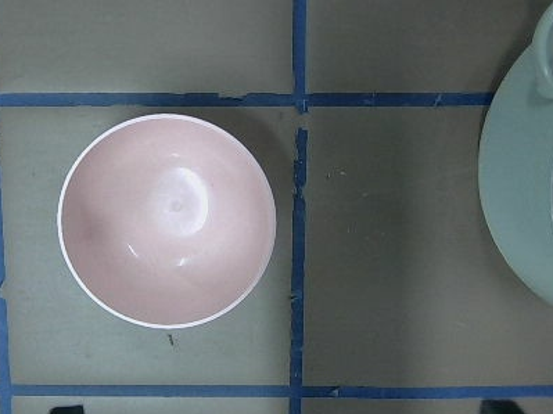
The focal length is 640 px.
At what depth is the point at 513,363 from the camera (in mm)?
541

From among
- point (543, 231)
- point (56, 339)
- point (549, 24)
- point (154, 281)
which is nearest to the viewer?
point (549, 24)

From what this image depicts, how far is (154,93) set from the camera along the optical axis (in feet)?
1.590

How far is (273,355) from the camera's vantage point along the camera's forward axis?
527 mm

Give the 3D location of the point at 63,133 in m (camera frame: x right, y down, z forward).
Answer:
(-0.165, -0.057, 0.485)

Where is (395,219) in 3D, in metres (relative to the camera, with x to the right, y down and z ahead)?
(0.093, 0.010, 0.514)

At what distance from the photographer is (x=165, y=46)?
0.479m

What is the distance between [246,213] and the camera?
0.468 metres

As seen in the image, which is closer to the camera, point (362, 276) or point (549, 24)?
point (549, 24)

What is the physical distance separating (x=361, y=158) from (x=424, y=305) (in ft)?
0.427

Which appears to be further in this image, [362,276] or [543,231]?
[362,276]

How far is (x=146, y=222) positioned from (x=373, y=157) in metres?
0.183

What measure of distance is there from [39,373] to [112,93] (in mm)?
237

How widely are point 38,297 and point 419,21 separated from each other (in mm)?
366

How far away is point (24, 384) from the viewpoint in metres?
0.519

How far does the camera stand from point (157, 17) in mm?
475

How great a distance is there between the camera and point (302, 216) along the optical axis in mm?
509

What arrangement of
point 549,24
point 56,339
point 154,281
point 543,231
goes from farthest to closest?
point 56,339
point 154,281
point 543,231
point 549,24

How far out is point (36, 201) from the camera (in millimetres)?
493

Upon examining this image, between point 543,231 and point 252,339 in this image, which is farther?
point 252,339

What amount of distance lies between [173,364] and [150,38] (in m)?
0.261

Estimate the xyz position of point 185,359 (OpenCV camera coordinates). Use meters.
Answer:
(-0.075, 0.124, 0.524)

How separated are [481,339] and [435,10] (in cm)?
26.3
